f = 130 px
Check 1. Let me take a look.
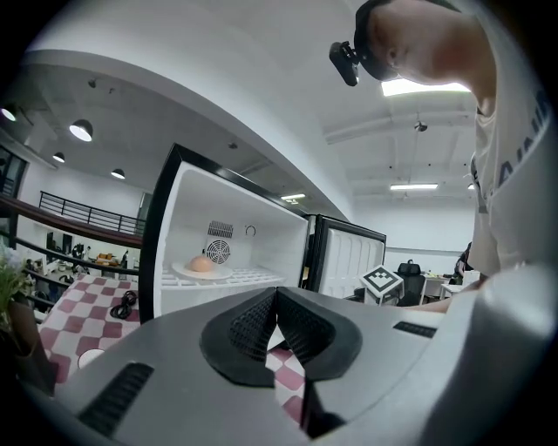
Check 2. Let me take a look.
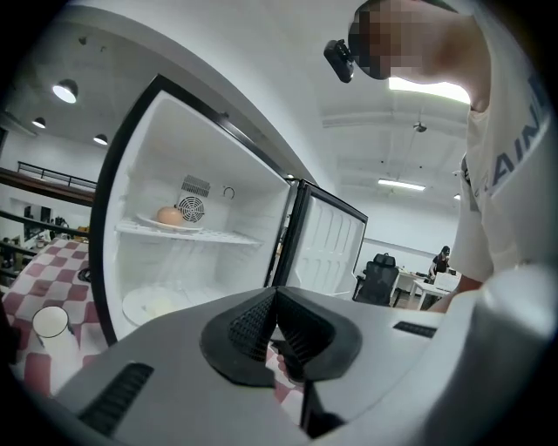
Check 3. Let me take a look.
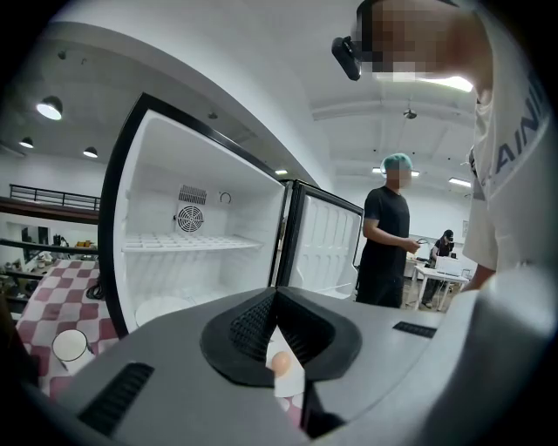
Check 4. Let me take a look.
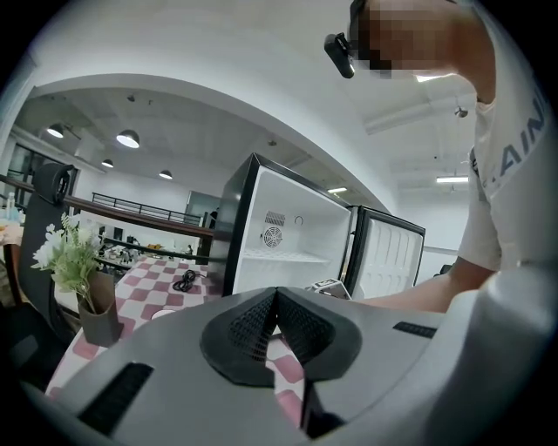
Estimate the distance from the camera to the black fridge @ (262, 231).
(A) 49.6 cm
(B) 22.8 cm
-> (A)
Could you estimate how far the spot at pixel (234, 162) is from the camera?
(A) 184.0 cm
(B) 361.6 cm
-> (B)
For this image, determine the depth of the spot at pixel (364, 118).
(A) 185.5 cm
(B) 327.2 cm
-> (A)
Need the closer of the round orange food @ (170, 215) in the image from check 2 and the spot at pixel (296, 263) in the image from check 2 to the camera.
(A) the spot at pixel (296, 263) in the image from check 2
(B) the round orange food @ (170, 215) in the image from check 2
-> (B)
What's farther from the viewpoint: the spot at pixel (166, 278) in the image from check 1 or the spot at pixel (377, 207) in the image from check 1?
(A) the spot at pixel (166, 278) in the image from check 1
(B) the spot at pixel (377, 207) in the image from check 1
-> (B)
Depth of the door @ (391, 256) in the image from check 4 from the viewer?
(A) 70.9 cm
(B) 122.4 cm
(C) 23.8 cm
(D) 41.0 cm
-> (D)
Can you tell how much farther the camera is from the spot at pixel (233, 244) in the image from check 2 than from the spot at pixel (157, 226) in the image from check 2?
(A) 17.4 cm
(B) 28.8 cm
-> (B)
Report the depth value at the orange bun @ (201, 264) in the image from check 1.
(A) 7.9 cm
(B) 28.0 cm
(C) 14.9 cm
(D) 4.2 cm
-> (B)
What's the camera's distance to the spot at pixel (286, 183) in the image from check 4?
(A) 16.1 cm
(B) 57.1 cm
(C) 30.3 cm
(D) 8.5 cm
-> (C)
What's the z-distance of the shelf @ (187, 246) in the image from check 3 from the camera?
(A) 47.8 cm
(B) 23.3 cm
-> (B)
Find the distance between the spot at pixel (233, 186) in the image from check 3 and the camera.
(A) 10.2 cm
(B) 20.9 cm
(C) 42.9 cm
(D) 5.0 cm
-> (C)
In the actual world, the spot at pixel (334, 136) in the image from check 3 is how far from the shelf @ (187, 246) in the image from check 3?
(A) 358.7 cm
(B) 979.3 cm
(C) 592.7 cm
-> (A)
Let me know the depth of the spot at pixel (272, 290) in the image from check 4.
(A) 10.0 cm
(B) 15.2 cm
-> (A)
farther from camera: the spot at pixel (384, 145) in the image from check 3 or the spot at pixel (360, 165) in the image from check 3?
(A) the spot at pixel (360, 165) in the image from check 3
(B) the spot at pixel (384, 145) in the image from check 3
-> (A)
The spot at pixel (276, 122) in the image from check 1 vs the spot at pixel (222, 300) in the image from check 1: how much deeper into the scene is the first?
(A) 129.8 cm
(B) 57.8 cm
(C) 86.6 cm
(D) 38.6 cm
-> (A)
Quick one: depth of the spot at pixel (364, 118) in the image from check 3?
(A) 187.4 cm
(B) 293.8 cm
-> (A)
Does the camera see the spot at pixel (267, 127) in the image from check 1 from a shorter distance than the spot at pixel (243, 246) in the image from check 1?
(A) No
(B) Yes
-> (A)
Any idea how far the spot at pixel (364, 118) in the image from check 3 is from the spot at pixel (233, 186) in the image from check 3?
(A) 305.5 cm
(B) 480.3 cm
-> (A)
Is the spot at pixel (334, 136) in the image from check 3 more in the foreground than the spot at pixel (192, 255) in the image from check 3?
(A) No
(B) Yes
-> (A)
